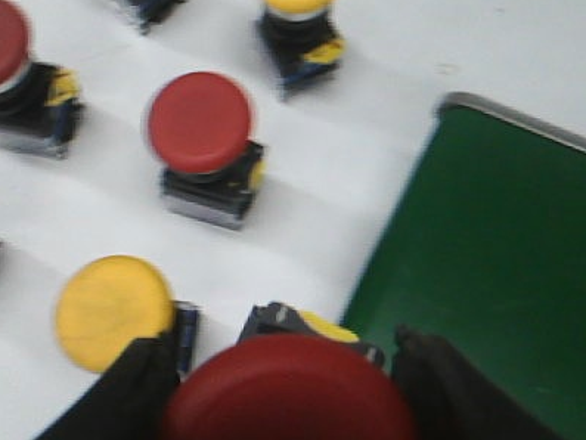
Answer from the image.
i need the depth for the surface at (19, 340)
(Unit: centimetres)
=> 30.2 cm
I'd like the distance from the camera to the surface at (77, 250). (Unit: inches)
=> 12.3 in
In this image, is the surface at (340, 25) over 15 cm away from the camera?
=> yep
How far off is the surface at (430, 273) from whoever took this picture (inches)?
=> 9.5 in
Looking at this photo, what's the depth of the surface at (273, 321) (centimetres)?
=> 21.2 cm
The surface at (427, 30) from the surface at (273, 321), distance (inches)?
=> 7.6 in
